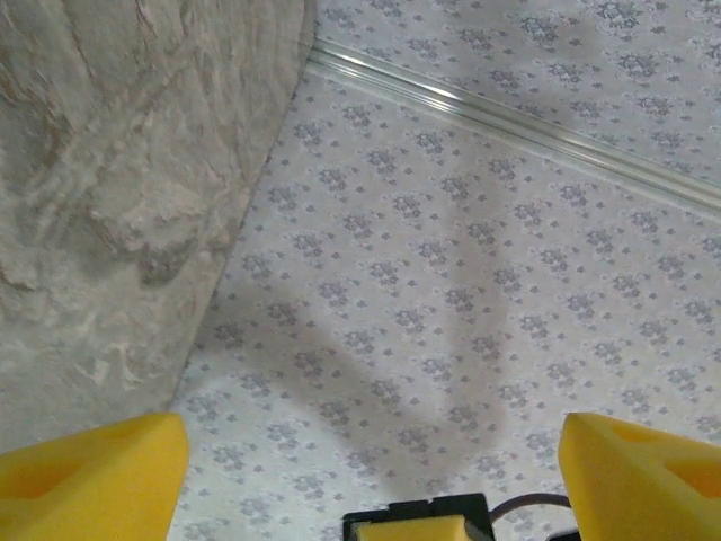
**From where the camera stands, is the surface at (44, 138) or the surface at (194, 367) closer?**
surface at (44, 138)

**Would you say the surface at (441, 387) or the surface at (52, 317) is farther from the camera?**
surface at (441, 387)

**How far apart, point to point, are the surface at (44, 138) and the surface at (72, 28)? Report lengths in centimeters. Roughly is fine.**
6

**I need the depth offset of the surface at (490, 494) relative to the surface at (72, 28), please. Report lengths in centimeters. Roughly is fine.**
46

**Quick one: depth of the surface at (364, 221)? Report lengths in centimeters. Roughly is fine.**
72

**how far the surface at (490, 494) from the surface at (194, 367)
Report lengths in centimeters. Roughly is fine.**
50

